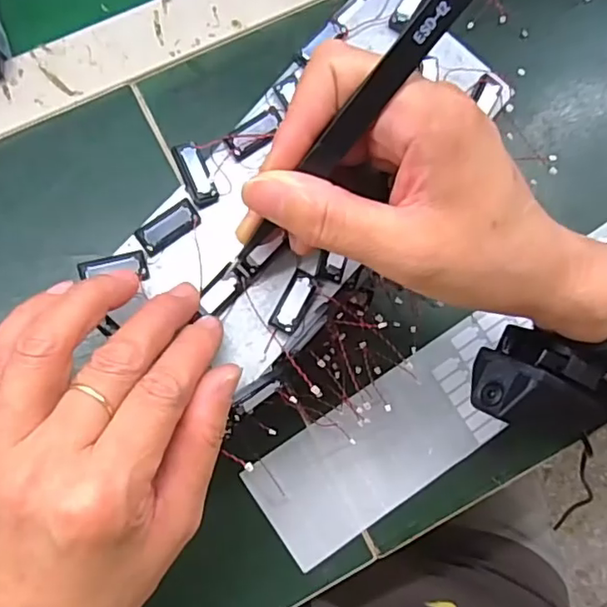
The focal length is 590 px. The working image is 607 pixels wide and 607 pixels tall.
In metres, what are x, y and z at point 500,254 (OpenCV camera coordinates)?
(0.069, -0.017, 0.209)

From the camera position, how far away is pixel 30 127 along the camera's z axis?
0.330 m

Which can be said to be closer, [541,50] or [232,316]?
[232,316]

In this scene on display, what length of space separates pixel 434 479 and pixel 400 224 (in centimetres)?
17.7

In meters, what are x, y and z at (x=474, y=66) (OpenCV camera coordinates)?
(0.079, -0.110, 0.282)

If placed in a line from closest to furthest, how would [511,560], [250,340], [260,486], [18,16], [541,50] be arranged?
[250,340]
[260,486]
[18,16]
[541,50]
[511,560]

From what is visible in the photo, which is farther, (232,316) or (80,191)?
(80,191)

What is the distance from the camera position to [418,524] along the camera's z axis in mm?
319

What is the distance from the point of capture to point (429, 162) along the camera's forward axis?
0.652ft

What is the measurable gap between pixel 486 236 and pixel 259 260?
93 mm

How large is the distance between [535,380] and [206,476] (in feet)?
0.473

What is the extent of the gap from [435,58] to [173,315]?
6.67 inches

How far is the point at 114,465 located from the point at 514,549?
444 millimetres

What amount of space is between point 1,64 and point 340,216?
0.246 m

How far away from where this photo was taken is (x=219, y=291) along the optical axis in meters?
0.242

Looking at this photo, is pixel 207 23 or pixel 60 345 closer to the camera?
pixel 60 345

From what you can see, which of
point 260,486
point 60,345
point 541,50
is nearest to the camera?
point 60,345

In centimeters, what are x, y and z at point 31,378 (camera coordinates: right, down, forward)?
(-8.8, 2.4, 18.7)

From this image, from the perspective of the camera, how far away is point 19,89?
0.332 metres

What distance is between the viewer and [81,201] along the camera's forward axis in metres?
0.326

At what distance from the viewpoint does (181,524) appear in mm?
208

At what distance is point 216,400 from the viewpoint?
213 mm

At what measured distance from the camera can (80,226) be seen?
1.065ft
